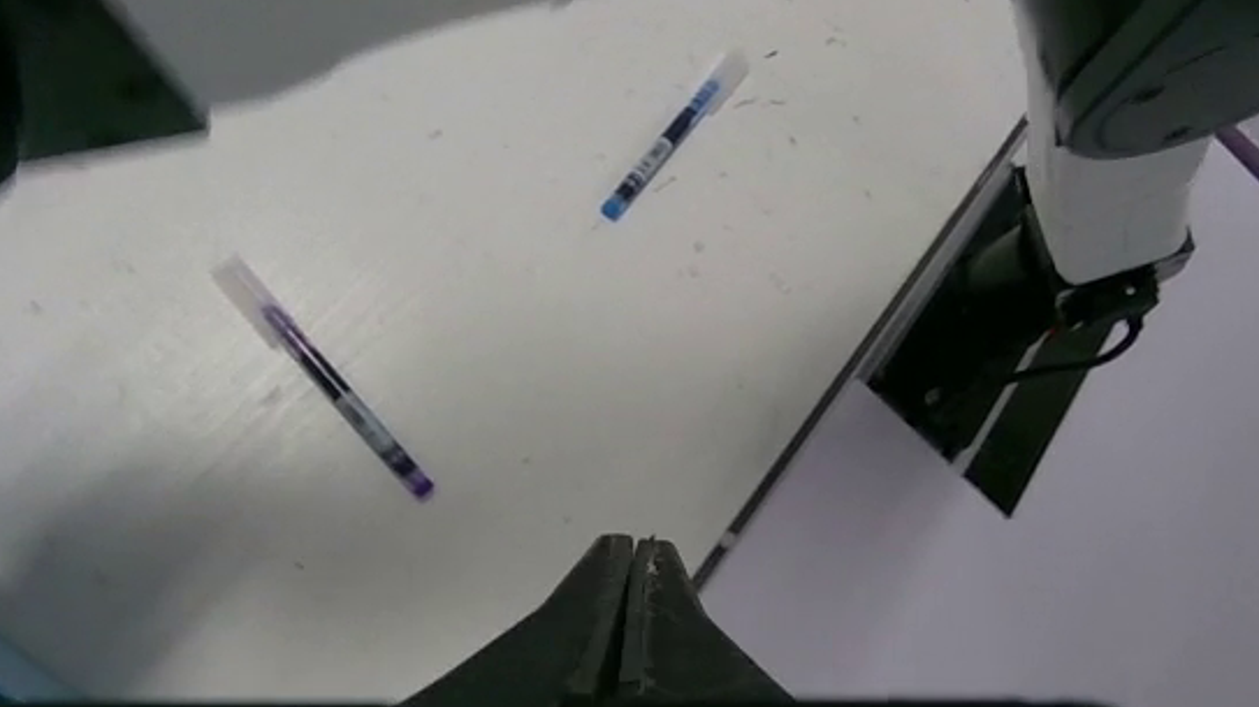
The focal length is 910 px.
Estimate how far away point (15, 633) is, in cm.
36.2
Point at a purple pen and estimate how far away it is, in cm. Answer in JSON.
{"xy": [253, 300], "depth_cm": 42.1}
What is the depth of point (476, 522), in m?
0.43
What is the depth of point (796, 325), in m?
0.52
